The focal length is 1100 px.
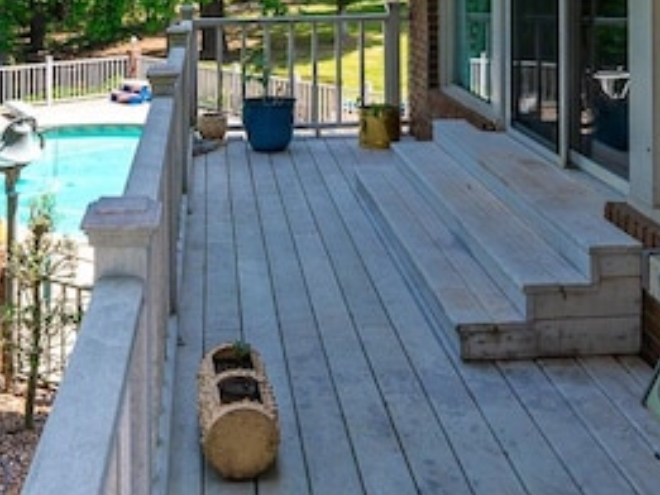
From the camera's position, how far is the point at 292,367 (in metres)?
3.89

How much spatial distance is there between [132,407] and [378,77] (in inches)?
820

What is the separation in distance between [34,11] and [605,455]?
24.2 meters

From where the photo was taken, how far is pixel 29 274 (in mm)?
6926

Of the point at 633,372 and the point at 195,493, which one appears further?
the point at 633,372

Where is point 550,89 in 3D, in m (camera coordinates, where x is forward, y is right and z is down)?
(5.51, 1.09, -0.79)

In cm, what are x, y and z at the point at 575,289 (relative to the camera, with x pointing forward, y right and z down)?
(392, 84, 14)

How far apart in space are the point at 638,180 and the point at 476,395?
1.16 m

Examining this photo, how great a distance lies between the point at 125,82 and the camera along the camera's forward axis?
20289mm

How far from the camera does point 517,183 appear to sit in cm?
501

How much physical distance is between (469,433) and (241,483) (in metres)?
0.74

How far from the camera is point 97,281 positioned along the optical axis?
205cm

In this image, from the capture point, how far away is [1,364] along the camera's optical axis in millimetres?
8226

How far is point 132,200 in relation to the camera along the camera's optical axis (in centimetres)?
222

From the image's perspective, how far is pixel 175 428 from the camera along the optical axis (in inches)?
131

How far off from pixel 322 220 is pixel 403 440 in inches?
112

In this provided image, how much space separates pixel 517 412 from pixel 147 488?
160 cm

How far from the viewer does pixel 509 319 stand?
3946mm

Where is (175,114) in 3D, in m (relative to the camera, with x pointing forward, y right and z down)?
(4.55, -0.65, -0.56)
